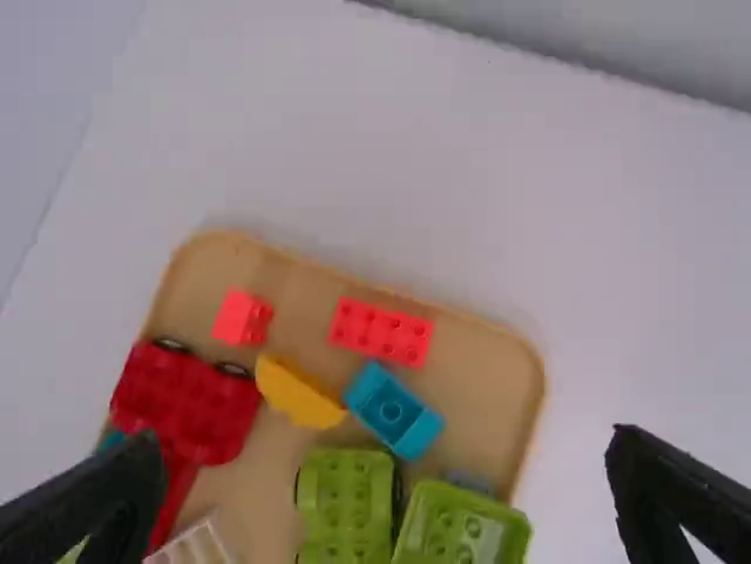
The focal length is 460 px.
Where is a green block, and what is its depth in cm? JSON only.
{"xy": [462, 529], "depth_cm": 25.3}
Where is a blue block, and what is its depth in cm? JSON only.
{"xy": [394, 411], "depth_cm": 28.2}
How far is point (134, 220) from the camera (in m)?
0.35
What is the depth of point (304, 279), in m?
0.32
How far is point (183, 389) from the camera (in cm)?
29.6
